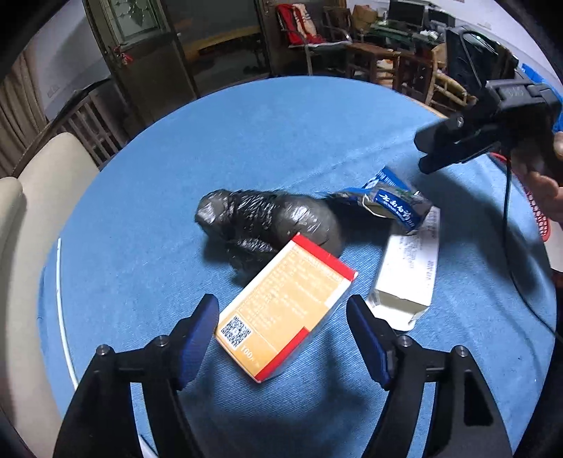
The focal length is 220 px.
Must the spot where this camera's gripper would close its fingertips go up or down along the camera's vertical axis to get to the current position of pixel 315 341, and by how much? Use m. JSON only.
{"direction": "down", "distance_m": 0.039}

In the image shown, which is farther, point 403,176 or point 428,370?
point 403,176

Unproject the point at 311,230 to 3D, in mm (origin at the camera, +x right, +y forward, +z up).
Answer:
(19, 137, 7)

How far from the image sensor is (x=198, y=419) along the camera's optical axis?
121 millimetres

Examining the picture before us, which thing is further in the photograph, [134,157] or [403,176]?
[134,157]

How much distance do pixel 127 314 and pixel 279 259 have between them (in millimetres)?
180

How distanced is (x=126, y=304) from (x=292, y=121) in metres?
0.33

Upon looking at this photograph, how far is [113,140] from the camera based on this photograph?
1.23m

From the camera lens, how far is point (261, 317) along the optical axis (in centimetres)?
11.1

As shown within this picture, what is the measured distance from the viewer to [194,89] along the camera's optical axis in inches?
68.95

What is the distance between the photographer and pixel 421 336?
0.13 metres

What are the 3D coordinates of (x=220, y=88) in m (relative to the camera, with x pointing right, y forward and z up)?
(-0.708, 2.001, 1.790)

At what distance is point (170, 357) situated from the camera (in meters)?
0.06

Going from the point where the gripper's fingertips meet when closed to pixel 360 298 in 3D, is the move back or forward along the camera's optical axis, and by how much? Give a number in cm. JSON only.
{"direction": "back", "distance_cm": 2.6}

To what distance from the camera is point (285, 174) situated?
9.24 inches

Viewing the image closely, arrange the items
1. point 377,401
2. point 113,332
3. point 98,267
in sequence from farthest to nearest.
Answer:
point 98,267 > point 113,332 > point 377,401

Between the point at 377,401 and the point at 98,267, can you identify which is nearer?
the point at 377,401

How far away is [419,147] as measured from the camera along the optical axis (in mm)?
120

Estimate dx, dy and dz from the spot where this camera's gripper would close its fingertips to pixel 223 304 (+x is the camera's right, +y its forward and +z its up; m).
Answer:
(-0.047, 0.040, -0.017)

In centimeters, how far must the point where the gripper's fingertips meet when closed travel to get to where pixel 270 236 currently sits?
4.0

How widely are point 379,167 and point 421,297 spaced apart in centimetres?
16.2

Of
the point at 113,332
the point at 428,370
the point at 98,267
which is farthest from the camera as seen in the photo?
the point at 98,267

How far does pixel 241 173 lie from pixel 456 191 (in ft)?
0.87

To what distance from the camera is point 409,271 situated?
0.444ft

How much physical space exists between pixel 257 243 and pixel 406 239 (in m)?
0.11

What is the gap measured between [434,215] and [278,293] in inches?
5.87

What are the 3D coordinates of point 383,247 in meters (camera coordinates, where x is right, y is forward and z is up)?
(0.090, 0.175, -0.005)
